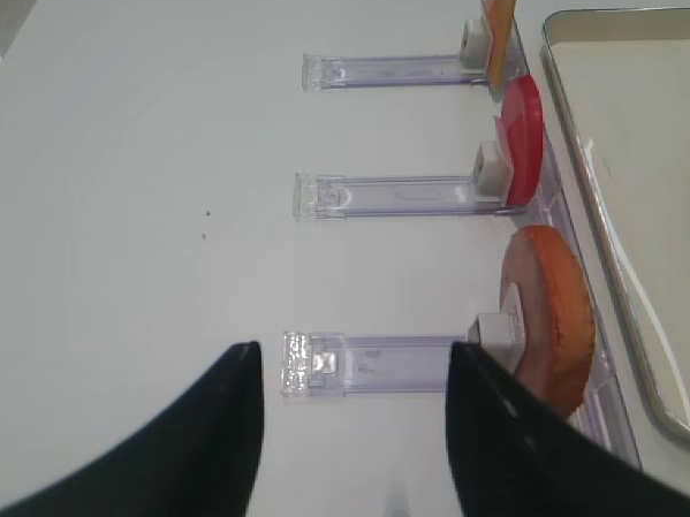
Quick one: the surface at [364, 92] or the surface at [401, 450], which is farther out from the camera? surface at [364, 92]
Report the point-to-point distance between the surface at [210, 0] and the surface at [277, 250]. (in millimeters) 311
distance camera the surface at [210, 0]
(in millimeters) 547
Depth to the surface at [381, 74], please. (in millimeters) 472
how far away is the surface at [219, 128] from the surface at [401, 450]
(in millimeters) 281
